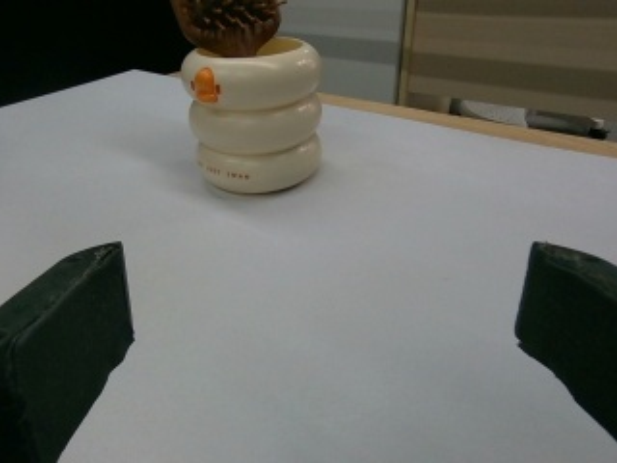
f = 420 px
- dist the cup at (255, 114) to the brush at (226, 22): 7.1 cm
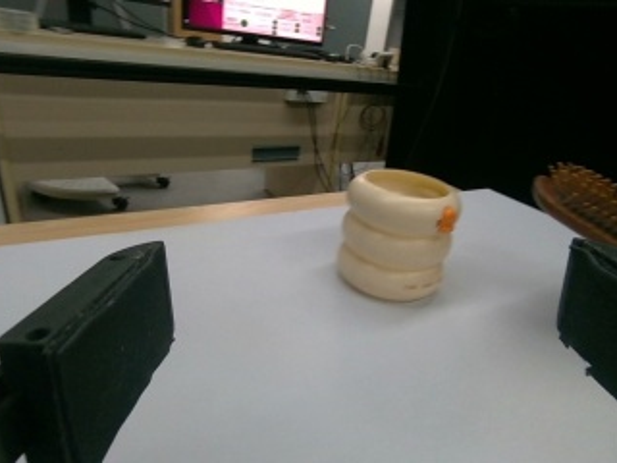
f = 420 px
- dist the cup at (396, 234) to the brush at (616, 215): 16.6 cm
